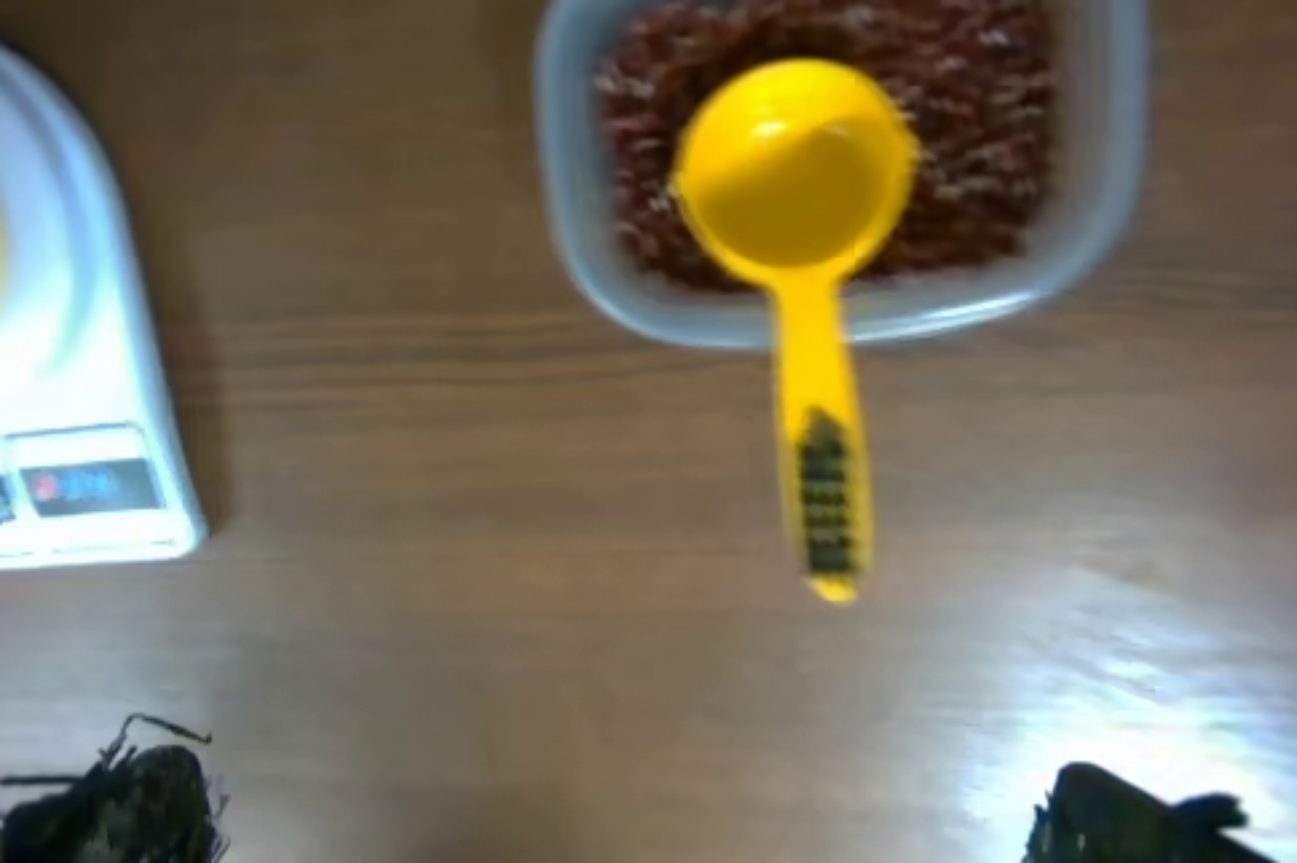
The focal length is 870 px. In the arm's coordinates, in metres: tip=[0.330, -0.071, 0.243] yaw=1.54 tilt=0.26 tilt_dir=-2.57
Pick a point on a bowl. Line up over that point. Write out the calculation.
Bowl: pixel (912, 306)
Spot straight below the gripper: (731, 433)
Offset right in the image ≈ 0.053 m
Offset up in the image ≈ 0.050 m
Image right, in the arm's axes = (cos(yaw), sin(yaw)) = (cos(1.54), sin(1.54)) = (0.031, 1.000)
Image up, in the arm's axes = (-sin(yaw), cos(yaw)) = (-1.000, 0.031)
Move = offset right × image right + offset up × image up = 0.053 × (0.031, 1.000) + 0.050 × (-1.000, 0.031) = (-0.048, 0.055) m
Goal = tip + move = (0.330, -0.071) + (-0.048, 0.055) = (0.282, -0.016) m
Distance to move = √((-0.048)² + 0.055²) = 0.073 m
Lined up before the move (within 0.02 m)? 0.073 ≥ 0.02, so no
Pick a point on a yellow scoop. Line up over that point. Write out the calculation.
Yellow scoop: pixel (797, 156)
Spot straight below the gripper: (731, 433)
Offset right in the image ≈ 0.019 m
Offset up in the image ≈ 0.093 m
Image right, in the arm's axes = (cos(yaw), sin(yaw)) = (cos(1.54), sin(1.54)) = (0.031, 1.000)
Image up, in the arm's axes = (-sin(yaw), cos(yaw)) = (-1.000, 0.031)
Move = offset right × image right + offset up × image up = 0.019 × (0.031, 1.000) + 0.093 × (-1.000, 0.031) = (-0.092, 0.022) m
Goal = tip + move = (0.330, -0.071) + (-0.092, 0.022) = (0.238, -0.049) m
Distance to move = √((-0.092)² + 0.022²) = 0.095 m
Lined up before the move (within 0.02 m)? 0.095 ≥ 0.02, so no
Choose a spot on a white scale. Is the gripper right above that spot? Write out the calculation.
White scale: pixel (12, 443)
Spot straight below the gripper: (731, 433)
Offset right in the image ≈ -0.307 m
Offset up in the image ≈ -0.011 m
Image right, in the arm's axes = (cos(yaw), sin(yaw)) = (cos(1.54), sin(1.54)) = (0.031, 1.000)
Image up, in the arm's axes = (-sin(yaw), cos(yaw)) = (-1.000, 0.031)
Move = offset right × image right + offset up × image up = -0.307 × (0.031, 1.000) + (-0.011) × (-1.000, 0.031) = (0.001, -0.307) m
Goal = tip + move = (0.330, -0.071) + (0.001, -0.307) = (0.331, -0.378) m
Distance to move = √(0.001² + (-0.307)²) = 0.307 m
Lined up (within 0.02 m)? 0.307 ≥ 0.02, so no
